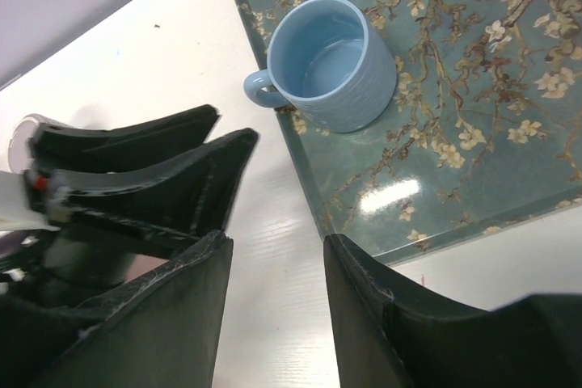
- If a plan requires the mug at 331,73 to be left of the gripper in the camera view, is that requirement met?
- no
- Suppose the planner flips the frame vertically. Which side, right or left, holds the floral tray at 493,145?
- right
